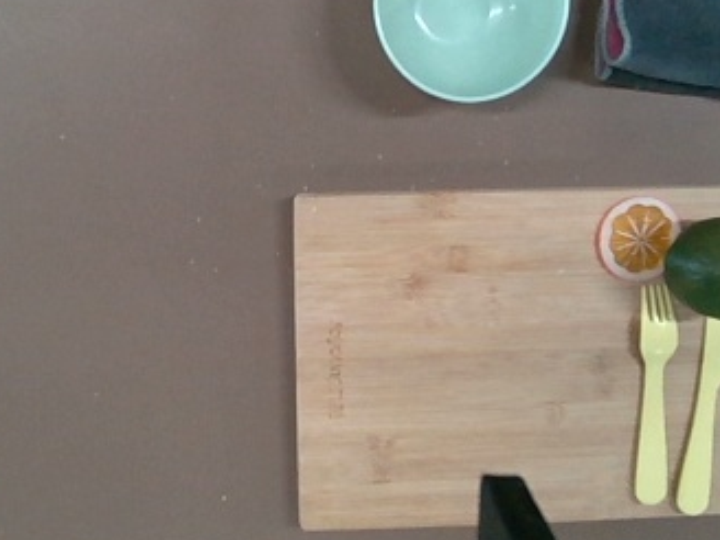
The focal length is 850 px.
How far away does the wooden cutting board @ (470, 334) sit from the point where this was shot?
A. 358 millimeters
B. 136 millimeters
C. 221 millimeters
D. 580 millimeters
D
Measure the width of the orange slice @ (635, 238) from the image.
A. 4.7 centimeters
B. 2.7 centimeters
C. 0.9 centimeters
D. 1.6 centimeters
A
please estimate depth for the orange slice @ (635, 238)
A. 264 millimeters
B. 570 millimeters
B
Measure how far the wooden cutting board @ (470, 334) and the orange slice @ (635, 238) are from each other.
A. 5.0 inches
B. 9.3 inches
A
